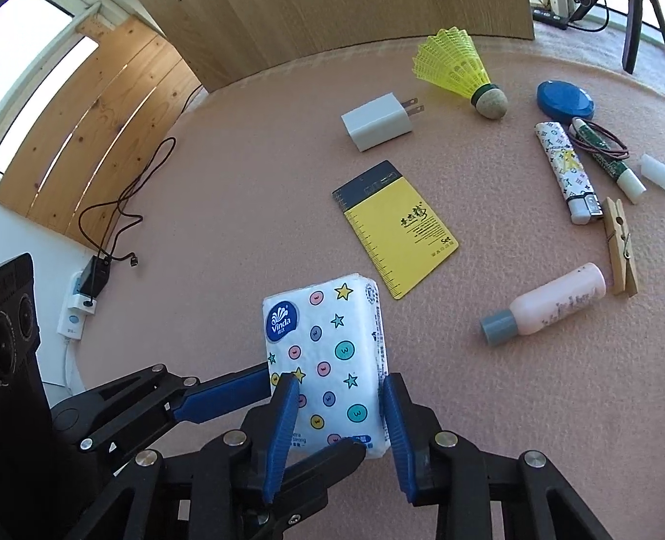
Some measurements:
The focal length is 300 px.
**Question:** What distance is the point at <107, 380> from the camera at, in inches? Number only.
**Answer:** 11.9

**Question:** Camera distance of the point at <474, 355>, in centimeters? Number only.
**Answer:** 14.0

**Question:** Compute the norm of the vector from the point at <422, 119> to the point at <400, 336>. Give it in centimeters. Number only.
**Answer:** 17.3

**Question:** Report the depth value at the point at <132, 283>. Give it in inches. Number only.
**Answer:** 13.4

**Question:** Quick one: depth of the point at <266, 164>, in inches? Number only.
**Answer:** 11.1

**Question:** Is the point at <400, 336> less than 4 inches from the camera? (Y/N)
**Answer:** N

